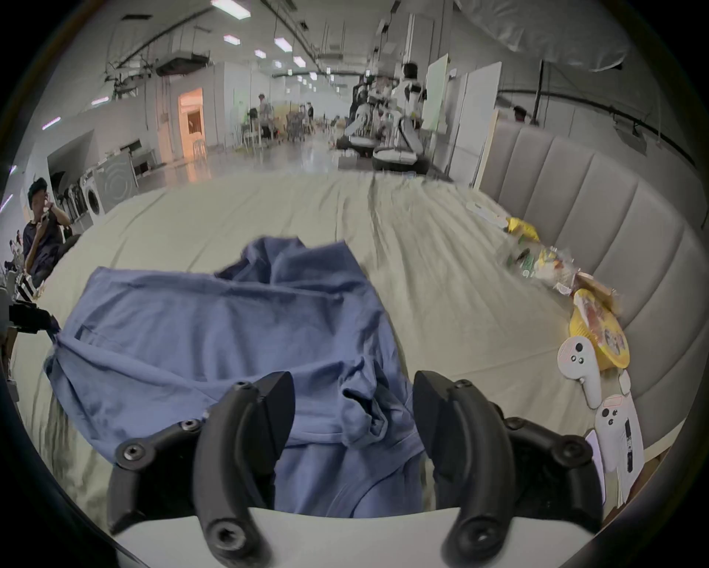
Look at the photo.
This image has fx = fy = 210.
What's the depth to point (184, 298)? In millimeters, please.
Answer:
Its depth is about 232 millimeters.
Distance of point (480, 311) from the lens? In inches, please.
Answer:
10.5 inches from the camera.
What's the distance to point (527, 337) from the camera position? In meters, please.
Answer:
The depth is 0.237 meters.
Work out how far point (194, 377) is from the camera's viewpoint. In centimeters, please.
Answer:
About 16.5 centimeters from the camera.
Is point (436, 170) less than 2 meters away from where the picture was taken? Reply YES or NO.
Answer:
NO
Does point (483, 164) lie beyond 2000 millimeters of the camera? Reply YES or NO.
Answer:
NO
